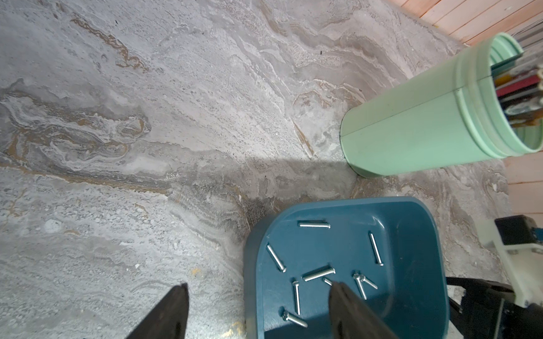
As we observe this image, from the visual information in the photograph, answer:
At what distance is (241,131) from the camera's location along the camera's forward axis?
237 mm

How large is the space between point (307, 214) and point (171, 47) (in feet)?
0.753

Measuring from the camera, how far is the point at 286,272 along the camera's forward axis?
23.5 cm

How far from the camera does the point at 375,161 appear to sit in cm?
27.2

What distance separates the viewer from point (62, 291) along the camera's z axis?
0.151 m

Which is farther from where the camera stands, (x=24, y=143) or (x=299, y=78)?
(x=299, y=78)

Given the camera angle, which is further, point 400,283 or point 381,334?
point 400,283

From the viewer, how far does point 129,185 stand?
18.1cm

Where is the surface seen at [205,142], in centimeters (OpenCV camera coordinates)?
(-7.0, -2.6, 21.7)

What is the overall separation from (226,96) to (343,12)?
25.3 cm

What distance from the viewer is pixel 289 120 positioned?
0.269 m

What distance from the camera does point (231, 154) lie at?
22.8 cm

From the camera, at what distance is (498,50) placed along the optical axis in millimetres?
193

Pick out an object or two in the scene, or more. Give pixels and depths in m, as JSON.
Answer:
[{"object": "pale green cup", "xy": [418, 126], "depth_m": 0.215}]

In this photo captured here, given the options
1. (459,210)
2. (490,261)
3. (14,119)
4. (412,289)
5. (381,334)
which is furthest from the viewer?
(490,261)

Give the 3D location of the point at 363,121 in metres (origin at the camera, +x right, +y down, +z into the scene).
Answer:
(0.113, -0.056, 0.270)

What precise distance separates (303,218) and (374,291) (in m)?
0.144

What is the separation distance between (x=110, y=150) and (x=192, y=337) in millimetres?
176
